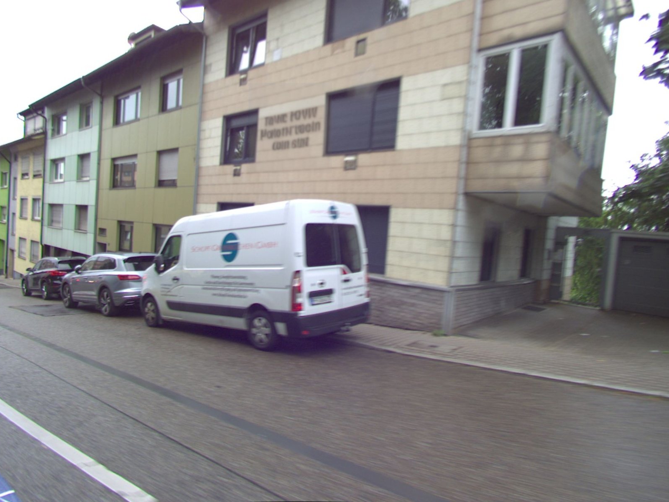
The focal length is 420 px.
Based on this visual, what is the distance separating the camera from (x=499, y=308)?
1034cm

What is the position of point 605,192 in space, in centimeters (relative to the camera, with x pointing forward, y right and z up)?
(1172, 719, 153)

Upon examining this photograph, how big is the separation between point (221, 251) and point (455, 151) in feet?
15.8

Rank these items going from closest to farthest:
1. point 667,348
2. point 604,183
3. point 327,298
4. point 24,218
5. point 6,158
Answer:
point 327,298, point 667,348, point 604,183, point 24,218, point 6,158

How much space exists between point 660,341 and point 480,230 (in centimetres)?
390

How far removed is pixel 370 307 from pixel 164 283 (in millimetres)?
4335

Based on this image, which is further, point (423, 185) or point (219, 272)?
point (423, 185)

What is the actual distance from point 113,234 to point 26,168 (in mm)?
15603

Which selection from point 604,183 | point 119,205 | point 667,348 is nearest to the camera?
point 667,348

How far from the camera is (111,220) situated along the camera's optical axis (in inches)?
723

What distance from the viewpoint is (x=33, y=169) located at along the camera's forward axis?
86.5ft

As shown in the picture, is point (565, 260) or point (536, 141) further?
point (565, 260)

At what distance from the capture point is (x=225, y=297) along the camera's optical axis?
7.32m

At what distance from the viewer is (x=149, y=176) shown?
52.8ft

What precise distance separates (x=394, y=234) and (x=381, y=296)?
4.33 feet

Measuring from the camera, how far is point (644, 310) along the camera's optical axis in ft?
40.6

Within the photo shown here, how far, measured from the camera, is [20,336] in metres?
7.63

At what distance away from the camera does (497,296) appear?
10177 millimetres

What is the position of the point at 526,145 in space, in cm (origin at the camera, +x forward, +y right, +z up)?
(769, 340, 182)

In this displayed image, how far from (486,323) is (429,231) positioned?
105 inches

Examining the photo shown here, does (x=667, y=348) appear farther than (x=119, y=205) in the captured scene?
No

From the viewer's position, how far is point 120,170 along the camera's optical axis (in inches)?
759

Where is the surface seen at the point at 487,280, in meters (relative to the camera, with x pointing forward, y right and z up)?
(10.08, 3.56, -0.67)
